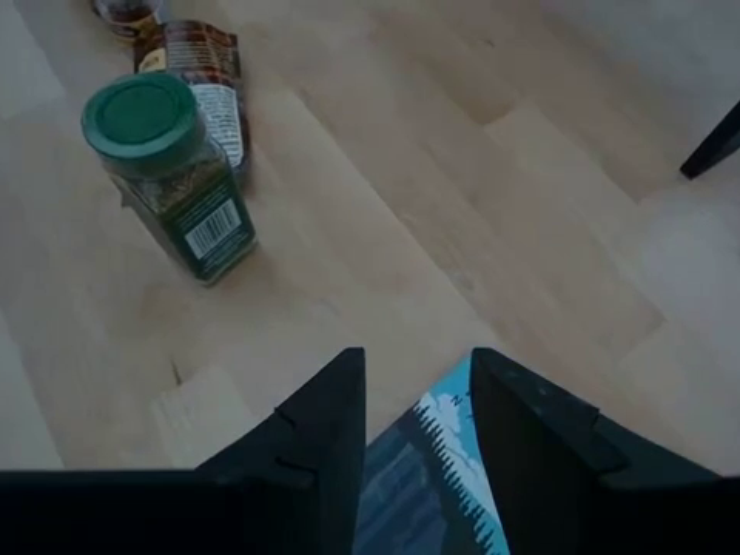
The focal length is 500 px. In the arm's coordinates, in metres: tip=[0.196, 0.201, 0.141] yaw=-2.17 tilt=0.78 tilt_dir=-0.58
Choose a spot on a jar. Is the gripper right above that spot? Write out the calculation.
Jar: at (162, 159)
Going straight down, the gripper lands at: (397, 441)
Error right in the image ≈ -0.094 m
Error up in the image ≈ 0.095 m
Image right, in the arm's axes = (cos(yaw), sin(yaw)) = (cos(-2.17), sin(-2.17)) = (-0.564, -0.826)
Image up, in the arm's axes = (-sin(yaw), cos(yaw)) = (0.826, -0.564)
Move = error right × image right + error up × image up = -0.094 × (-0.564, -0.826) + 0.095 × (0.826, -0.564) = (0.131, 0.024) m
Goal = tip + move = (0.196, 0.201) + (0.131, 0.024) = (0.327, 0.225) m
Distance to move = √(0.131² + 0.024²) = 0.133 m
Lined up (within 0.02 m)? 0.133 ≥ 0.02, so no
